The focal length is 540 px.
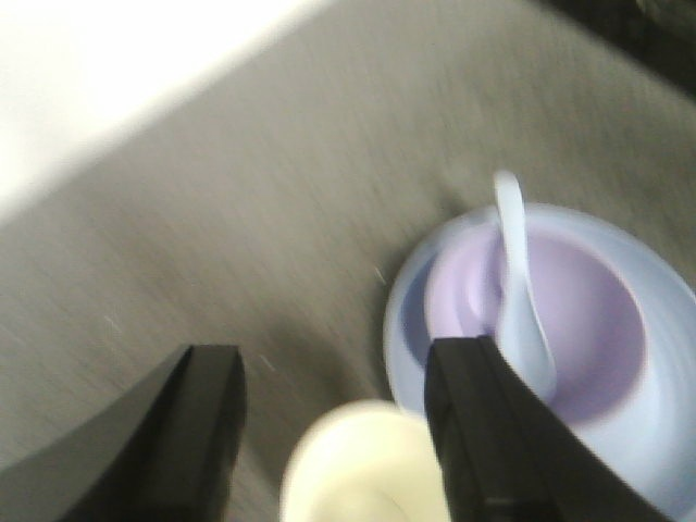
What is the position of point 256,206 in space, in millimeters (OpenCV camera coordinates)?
(-70, -28, 467)

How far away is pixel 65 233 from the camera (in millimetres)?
462

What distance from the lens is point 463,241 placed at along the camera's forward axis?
0.378 meters

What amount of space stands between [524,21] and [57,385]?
55.7 centimetres

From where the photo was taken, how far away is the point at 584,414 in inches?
12.98

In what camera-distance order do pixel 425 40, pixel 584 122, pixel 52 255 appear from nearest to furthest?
1. pixel 52 255
2. pixel 584 122
3. pixel 425 40

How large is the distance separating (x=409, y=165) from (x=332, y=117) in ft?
0.302

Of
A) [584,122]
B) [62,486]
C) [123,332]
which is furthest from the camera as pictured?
[584,122]

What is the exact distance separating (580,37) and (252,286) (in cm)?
42.3

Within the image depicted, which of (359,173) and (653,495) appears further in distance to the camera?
(359,173)

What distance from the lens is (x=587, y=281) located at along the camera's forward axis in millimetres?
370

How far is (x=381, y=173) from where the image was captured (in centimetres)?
48.1

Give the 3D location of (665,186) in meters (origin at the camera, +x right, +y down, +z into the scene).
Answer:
(0.279, -0.044, 0.461)

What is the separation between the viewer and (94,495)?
6.4 cm

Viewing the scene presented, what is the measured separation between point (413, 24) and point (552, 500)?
578mm

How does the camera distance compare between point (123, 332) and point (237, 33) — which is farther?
point (237, 33)

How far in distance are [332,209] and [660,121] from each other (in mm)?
315

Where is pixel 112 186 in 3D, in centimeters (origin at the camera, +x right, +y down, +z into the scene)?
(-20.0, -4.7, 48.4)

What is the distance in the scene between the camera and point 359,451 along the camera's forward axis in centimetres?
27.5

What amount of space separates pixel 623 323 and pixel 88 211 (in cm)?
42.5

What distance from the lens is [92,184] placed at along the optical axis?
0.486 meters

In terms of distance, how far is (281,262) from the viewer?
43.7 cm

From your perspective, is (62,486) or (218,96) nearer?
(62,486)
